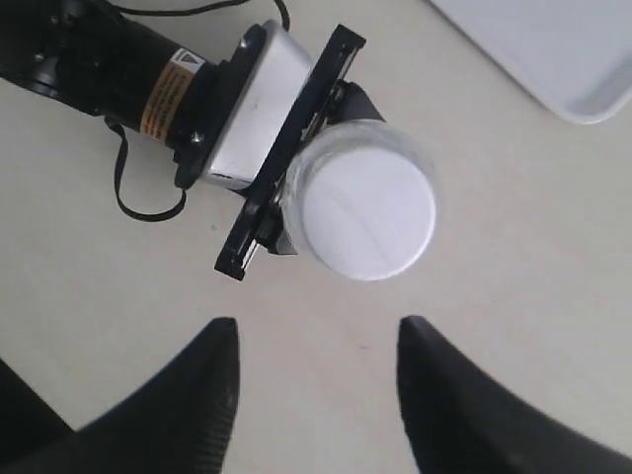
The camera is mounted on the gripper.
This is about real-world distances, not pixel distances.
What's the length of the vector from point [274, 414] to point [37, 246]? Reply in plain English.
About 22.8 cm, straight-line.

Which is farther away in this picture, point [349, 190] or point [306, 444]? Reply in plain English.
Looks like point [306, 444].

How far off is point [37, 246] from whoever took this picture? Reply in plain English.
Somewhere near 38.8 cm.

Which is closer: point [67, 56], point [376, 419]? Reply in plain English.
Point [67, 56], it seems.

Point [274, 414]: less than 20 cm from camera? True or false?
false

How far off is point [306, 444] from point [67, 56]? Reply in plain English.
I get 31.0 cm.

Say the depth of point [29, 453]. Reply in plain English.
The depth is 38.4 cm.

